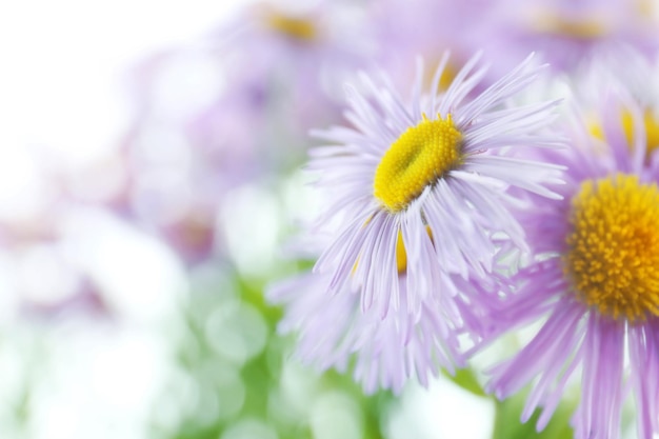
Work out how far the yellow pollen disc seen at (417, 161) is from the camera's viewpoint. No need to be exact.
Roughly 17 cm.
